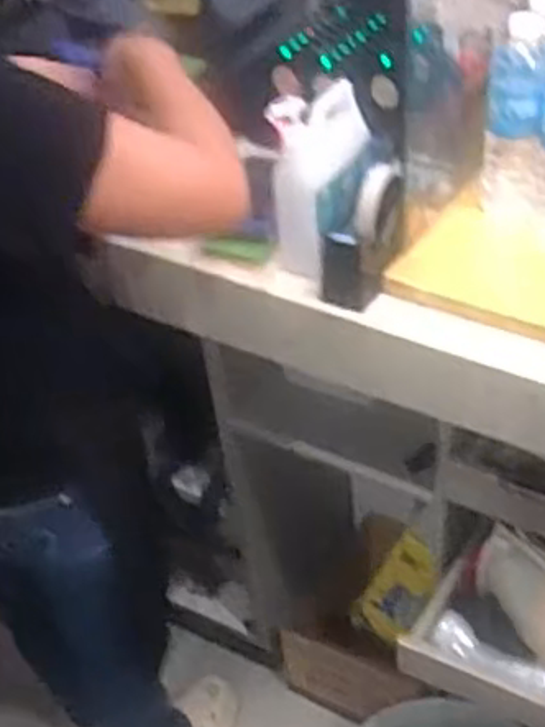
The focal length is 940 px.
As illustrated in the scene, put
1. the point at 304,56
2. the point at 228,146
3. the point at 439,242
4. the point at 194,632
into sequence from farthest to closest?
the point at 194,632
the point at 304,56
the point at 439,242
the point at 228,146

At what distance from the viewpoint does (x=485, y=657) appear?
46.20 inches

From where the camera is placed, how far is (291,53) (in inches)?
52.00

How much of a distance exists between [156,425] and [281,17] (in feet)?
1.97

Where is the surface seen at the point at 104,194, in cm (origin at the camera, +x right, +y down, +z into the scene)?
(-15.2, -14.9, 94.9)

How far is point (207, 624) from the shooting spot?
5.716 feet

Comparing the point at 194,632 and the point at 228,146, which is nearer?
the point at 228,146

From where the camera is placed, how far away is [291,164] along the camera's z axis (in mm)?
1057

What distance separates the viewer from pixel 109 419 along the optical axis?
4.598ft

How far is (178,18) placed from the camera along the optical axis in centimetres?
142.4

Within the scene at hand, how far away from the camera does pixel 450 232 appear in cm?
116.6

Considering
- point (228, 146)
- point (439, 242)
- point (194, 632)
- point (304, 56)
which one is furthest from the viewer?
point (194, 632)

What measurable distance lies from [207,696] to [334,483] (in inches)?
18.34

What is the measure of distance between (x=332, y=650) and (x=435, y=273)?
724 millimetres

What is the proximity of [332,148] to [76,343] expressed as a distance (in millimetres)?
484

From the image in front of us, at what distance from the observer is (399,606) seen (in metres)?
1.71

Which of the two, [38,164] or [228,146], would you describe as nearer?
[228,146]

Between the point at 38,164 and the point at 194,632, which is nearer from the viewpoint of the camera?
the point at 38,164

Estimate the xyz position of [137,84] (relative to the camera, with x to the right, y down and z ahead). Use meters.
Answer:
(-0.142, -0.295, 1.140)

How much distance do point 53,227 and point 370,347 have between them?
0.48 metres

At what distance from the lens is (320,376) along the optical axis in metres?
1.18

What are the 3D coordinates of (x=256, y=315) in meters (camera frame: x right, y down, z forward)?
(-0.015, -0.050, 1.150)

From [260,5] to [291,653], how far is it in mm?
1038
